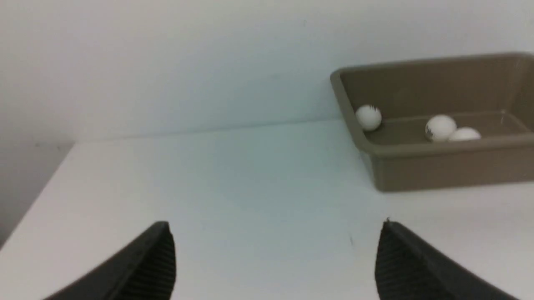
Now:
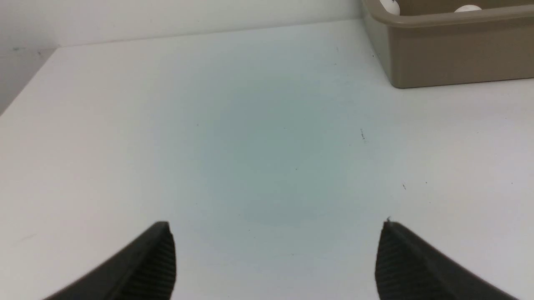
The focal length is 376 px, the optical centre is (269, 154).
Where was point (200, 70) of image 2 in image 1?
[207, 170]
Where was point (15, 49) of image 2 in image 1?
[36, 145]
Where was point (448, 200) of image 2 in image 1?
out of view
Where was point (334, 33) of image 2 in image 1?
[325, 133]
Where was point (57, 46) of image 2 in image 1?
[75, 141]
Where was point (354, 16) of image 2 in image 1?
[342, 115]
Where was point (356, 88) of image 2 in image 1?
[345, 193]
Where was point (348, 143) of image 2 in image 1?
[340, 253]
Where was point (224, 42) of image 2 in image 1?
[227, 140]
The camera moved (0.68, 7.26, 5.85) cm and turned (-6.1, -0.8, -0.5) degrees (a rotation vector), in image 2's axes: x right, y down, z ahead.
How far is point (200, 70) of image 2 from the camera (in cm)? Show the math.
Same point in image 1: (207, 170)
Lens distortion: small
Without the rotation = (207, 170) rotated by (6.1, 0.8, 0.5) degrees = (212, 129)
Shift in y = 129 - 70 = 59 px
Pixels from centre = 129 - 154 = -25 px
Depth = (focal length * move down - pixels from centre * move ahead) / shift = (376 * 7.26 - (-25) * 5.85) / 59 = (2729.76 - (-146.25)) / 59 = 2876.01 / 59 = 48.7 cm
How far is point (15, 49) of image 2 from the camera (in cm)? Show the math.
Same point in image 1: (36, 145)
Lens distortion: small
Without the rotation = (36, 145) rotated by (6.1, 0.8, 0.5) degrees = (42, 103)
Shift in y = 103 - 49 = 54 px
Pixels from centre = 103 - 154 = -51 px
Depth = (focal length * move down - pixels from centre * move ahead) / shift = (376 * 7.26 - (-51) * 5.85) / 54 = (2729.76 - (-298.35)) / 54 = 3028.11 / 54 = 56.1 cm
